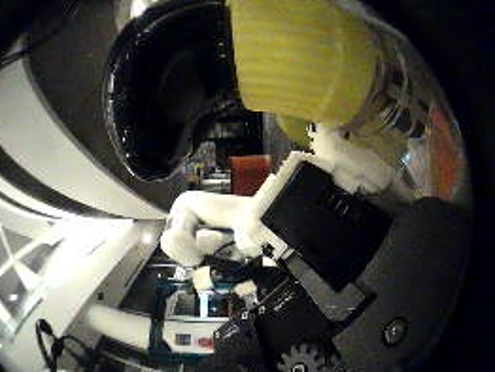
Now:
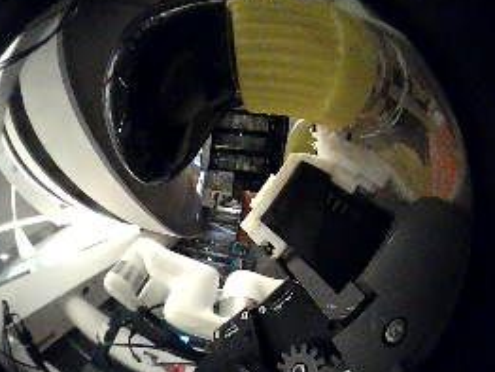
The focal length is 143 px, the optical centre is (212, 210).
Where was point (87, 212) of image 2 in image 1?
[79, 220]
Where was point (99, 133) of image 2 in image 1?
[76, 128]
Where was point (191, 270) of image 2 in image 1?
[245, 203]
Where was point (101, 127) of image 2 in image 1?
[77, 122]
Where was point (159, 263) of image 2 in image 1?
[215, 205]
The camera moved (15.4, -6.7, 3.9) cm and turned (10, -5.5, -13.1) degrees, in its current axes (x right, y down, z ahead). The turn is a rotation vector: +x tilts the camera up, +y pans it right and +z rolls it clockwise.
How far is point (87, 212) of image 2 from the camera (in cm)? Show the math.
Match in image 1: (79, 220)
Lens distortion: too large to triangulate
Depth ≈ 292.6 cm
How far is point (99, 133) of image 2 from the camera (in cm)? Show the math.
Match in image 1: (76, 128)
Lens distortion: too large to triangulate
Depth ≈ 107.5 cm
